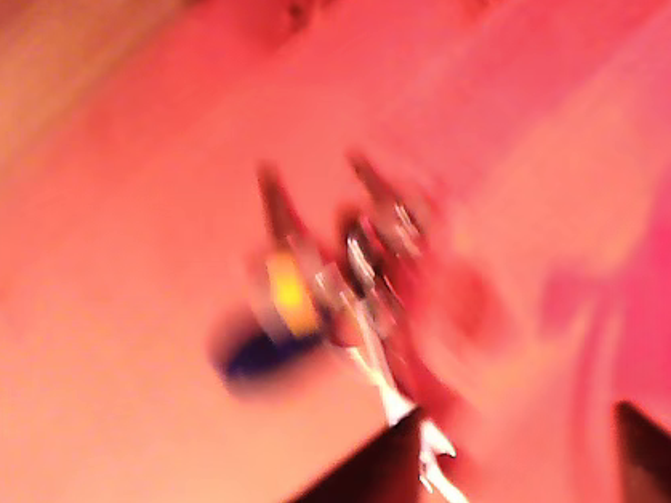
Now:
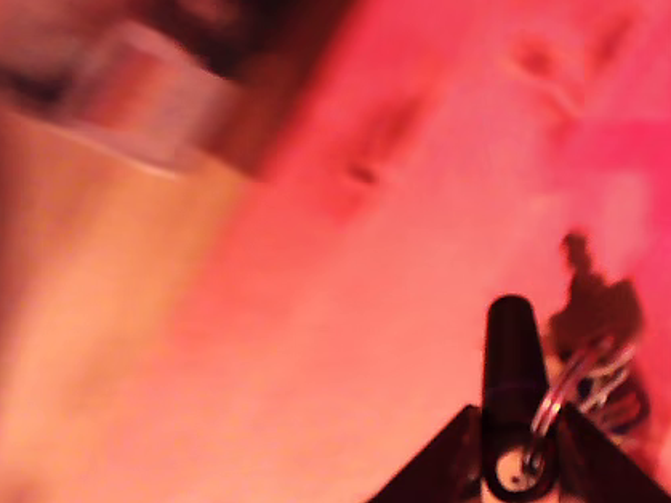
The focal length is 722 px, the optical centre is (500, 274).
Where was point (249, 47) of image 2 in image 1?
out of view
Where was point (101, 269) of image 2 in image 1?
[41, 55]
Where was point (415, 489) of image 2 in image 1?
on the gripper
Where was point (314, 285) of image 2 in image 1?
[230, 100]
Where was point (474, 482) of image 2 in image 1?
on the gripper
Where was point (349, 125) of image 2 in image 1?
out of view
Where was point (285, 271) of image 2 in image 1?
[207, 83]
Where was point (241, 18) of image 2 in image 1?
out of view
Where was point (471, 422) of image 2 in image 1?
on the gripper
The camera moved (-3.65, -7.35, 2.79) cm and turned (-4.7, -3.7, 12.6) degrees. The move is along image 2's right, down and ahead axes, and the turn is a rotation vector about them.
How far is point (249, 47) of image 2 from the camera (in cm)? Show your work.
In image 1: out of view, so can't triangulate
Estimated depth ≈ 25.5 cm
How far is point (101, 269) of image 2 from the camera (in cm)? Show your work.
In image 1: (41, 55)
Lens distortion: small
With the camera's turn undone = (41, 55) rotated by (4.7, 3.7, -12.6) degrees = (53, 99)
Parallax in y = 99 − 269 = -170 px
Pixels from centre = 99 − 274 = -175 px
Depth = (focal length × move down − pixels from centre × move ahead) ÷ parallax = (722 × (-7.35) − (-175) × 2.79) ÷ (-170) = (-5306.7 − (-488.25)) ÷ (-170) = -4818.45 ÷ (-170) = 28.3 cm
